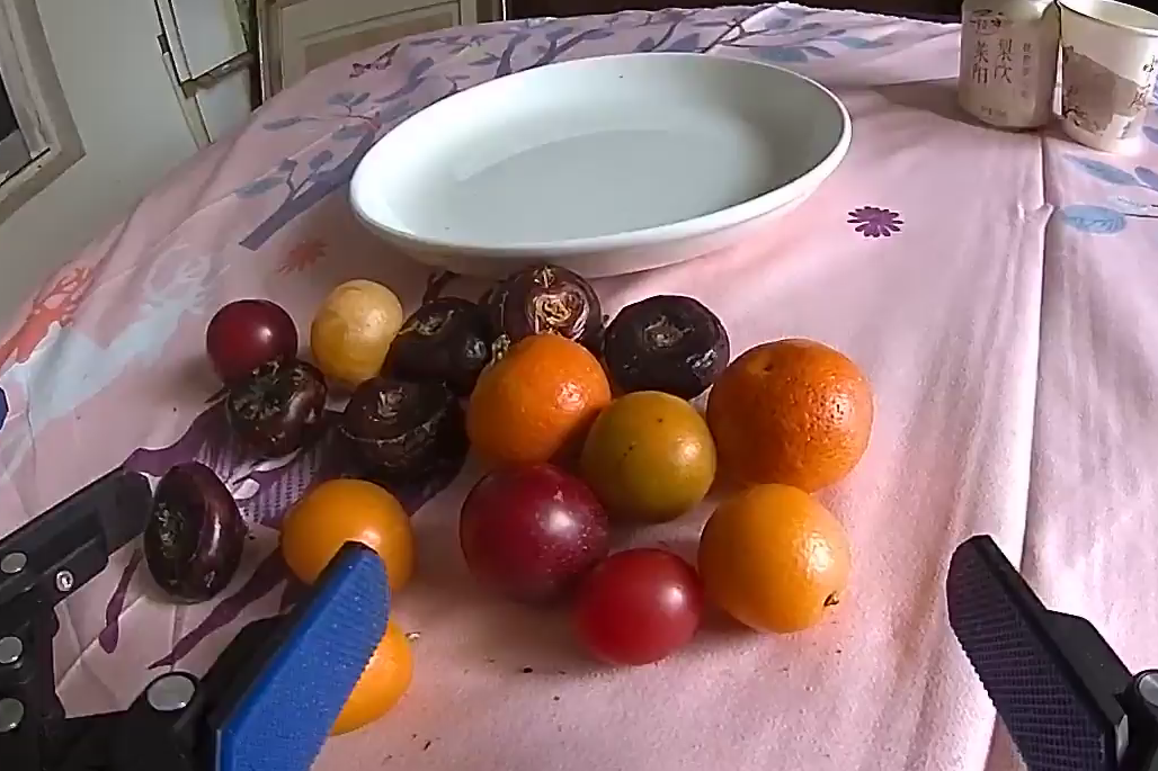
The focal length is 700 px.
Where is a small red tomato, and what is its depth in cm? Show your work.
Position in the image: (640, 597)
Edges: (575, 606), (701, 606)
Apparent size = 701 - 575 = 126 px
True size ≈ 3.0 cm
Distance = focal length · true size / apparent size = 700 · 3.0 / 126 = 16.7 cm
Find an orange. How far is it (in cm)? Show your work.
Position in the image: (790, 414)
Edges: (707, 404), (870, 422)
Apparent size = √((870 - 707)² + (422 - 404)²) = 164 px
True size ≈ 4.5 cm
Distance = focal length · true size / apparent size = 700 · 4.5 / 164 = 19.2 cm
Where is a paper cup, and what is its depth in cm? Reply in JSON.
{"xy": [1115, 43], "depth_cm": 30.0}
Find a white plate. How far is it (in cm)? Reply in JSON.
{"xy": [602, 164], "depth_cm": 36.9}
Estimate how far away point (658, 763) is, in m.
0.139
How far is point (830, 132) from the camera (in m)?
0.324
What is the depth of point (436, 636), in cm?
17.1
